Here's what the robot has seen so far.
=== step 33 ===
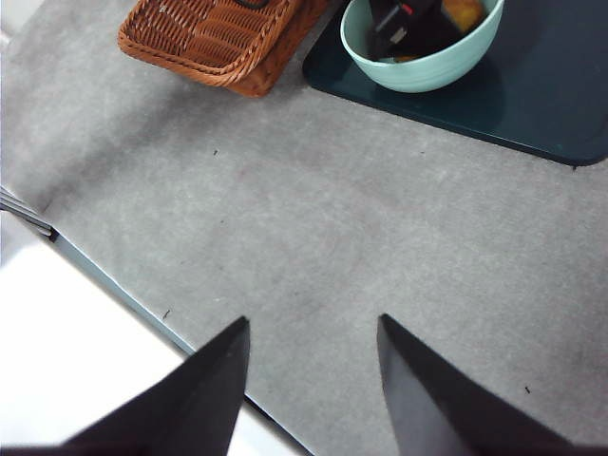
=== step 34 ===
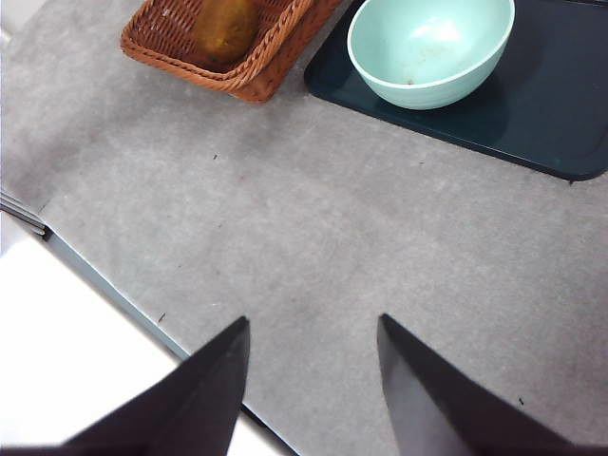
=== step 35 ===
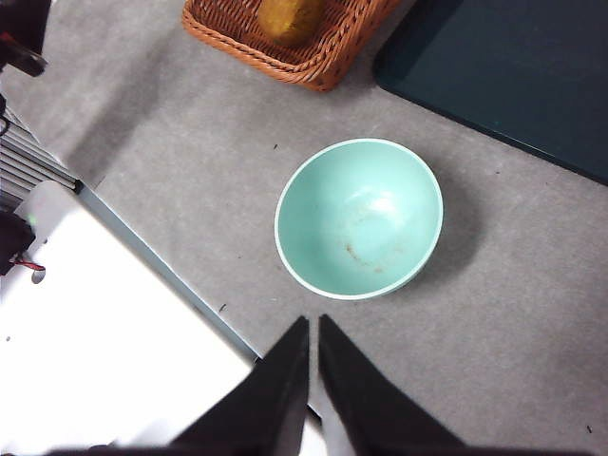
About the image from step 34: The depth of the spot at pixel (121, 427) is 2.8 inches.
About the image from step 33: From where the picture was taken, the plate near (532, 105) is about 12.4 inches away.
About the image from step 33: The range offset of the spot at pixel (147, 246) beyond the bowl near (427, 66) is 4.6 inches.
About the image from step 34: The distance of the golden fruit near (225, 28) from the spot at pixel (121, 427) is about 16.4 inches.
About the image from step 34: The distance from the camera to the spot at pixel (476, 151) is 13.0 inches.
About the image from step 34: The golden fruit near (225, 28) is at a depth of 16.4 inches.
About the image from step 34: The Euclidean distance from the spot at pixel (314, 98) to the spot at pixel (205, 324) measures 9.0 inches.
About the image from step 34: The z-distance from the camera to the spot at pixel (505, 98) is 13.2 inches.
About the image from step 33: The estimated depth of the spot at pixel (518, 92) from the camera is 12.7 inches.
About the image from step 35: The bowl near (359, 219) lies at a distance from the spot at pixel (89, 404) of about 11.4 inches.
